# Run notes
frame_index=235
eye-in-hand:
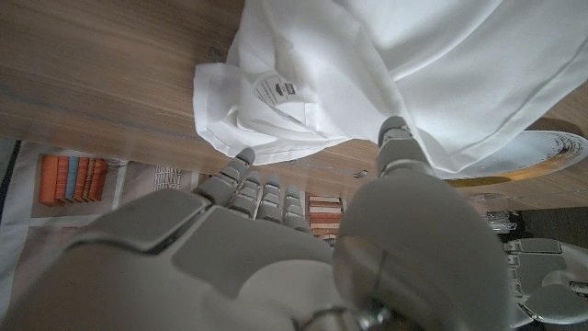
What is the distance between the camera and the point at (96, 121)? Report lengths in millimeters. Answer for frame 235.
334 mm
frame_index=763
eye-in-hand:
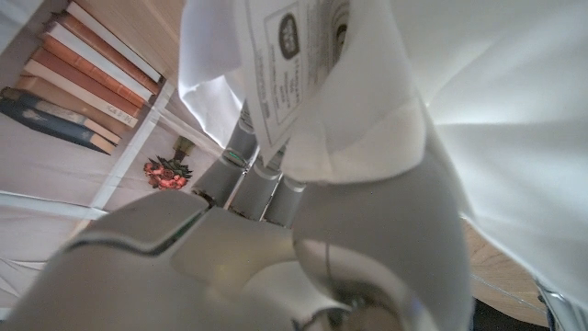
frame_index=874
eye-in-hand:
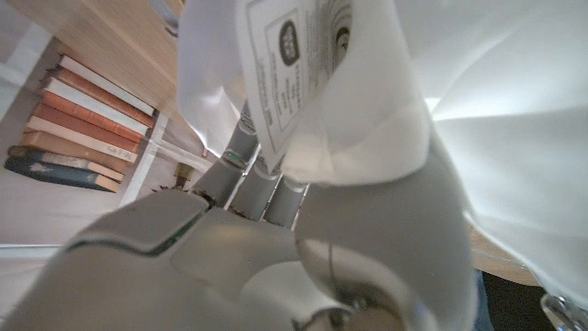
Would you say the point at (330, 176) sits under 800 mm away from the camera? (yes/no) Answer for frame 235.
Yes
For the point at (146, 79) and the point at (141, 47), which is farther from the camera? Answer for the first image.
The point at (146, 79)
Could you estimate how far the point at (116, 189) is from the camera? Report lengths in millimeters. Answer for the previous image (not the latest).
364 mm
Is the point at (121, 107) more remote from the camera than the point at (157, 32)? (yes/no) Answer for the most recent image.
Yes
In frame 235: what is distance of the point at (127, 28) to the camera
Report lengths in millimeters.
166 mm
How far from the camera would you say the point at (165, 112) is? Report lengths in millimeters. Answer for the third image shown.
351 mm
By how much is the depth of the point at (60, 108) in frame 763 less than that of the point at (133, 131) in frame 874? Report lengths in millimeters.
78 mm
